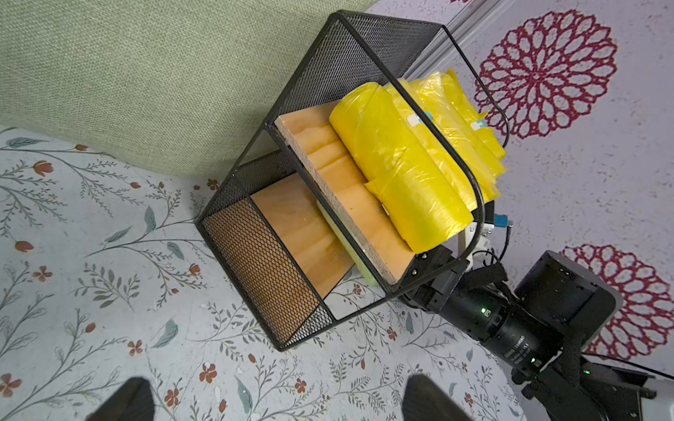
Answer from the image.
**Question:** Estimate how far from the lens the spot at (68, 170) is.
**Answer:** 27 centimeters

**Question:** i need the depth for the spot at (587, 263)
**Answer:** 61 centimeters

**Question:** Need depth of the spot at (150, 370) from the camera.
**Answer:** 25 centimeters

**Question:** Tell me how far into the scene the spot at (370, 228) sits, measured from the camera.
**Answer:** 26 centimeters

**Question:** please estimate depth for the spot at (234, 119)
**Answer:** 28 centimeters

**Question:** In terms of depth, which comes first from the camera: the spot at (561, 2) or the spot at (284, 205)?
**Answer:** The spot at (284, 205)

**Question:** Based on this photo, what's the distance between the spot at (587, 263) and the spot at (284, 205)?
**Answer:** 52 centimeters

